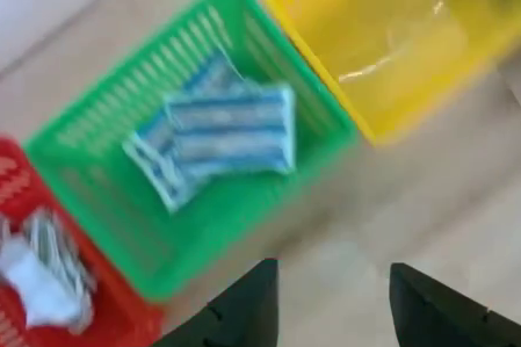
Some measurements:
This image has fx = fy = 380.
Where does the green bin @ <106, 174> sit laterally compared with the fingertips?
left: 142 mm
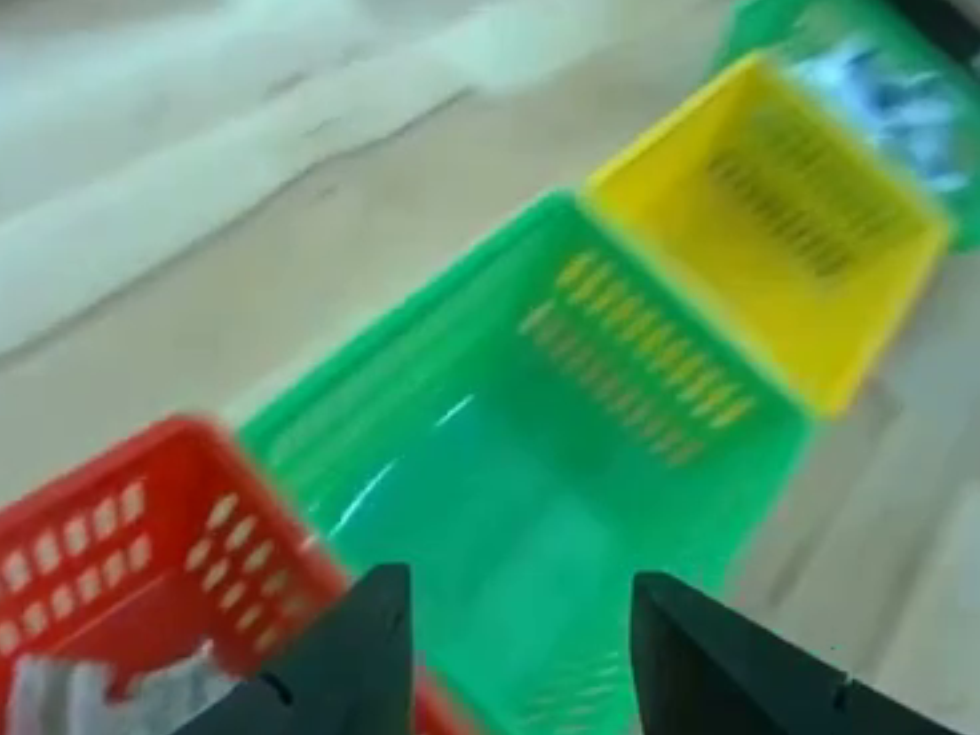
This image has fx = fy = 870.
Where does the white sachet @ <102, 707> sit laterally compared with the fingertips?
left: 93 mm
